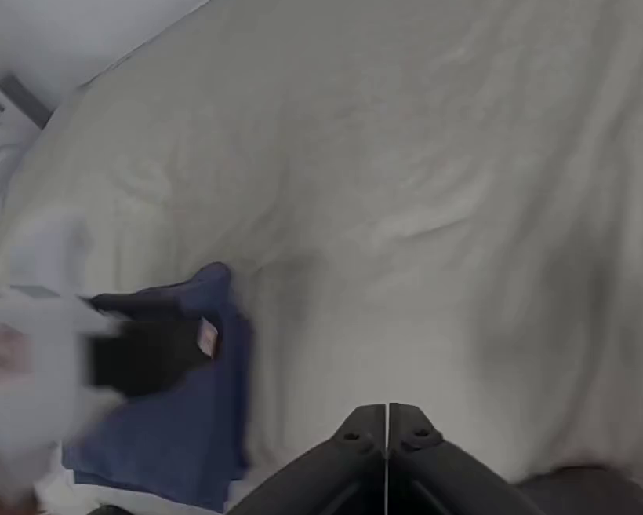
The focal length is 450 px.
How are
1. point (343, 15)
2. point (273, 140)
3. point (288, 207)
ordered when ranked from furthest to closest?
point (343, 15), point (273, 140), point (288, 207)

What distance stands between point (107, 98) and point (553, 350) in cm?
110.5

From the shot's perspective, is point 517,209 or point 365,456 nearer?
point 365,456

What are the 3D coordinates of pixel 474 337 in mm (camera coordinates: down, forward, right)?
(50, 255, 91)

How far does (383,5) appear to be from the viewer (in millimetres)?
514

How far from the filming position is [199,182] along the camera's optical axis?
50.6cm

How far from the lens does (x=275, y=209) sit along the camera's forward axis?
409 millimetres

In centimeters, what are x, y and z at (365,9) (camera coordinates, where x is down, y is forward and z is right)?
(-33.1, 53.2, 5.1)

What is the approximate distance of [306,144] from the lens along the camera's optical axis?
0.435 meters

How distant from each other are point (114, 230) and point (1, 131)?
113.4cm

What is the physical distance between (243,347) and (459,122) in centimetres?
25.3

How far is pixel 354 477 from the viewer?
0.081 meters

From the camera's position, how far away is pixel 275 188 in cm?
42.4

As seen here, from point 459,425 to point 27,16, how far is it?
1.707 m

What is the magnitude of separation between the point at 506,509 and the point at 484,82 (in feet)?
1.199

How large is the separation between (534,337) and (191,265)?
32.3 centimetres

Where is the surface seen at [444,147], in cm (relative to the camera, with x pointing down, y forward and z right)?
(-8.8, 34.0, 9.8)

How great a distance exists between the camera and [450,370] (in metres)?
0.254

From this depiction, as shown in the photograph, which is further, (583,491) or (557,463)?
(557,463)

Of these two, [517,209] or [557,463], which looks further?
[517,209]

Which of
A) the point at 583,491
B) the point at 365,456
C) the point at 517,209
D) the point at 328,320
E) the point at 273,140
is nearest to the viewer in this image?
the point at 365,456

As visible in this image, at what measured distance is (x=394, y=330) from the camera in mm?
287

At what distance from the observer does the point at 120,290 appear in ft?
1.606
